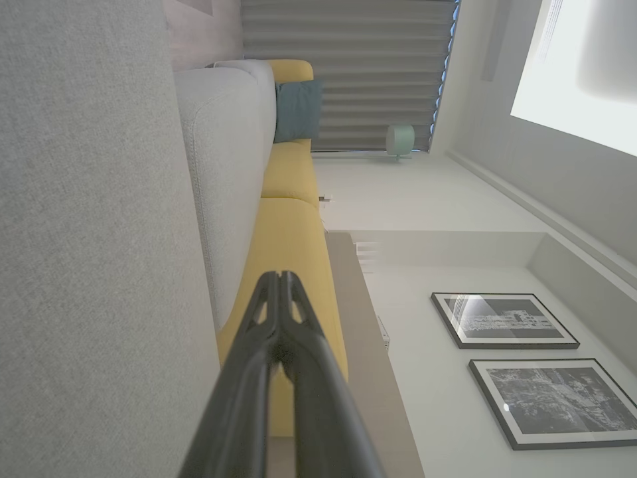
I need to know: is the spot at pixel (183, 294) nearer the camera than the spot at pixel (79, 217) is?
No
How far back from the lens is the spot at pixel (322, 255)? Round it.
1.3 m
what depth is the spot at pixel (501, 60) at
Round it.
3.2 m
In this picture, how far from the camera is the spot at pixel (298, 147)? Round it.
2.7 m
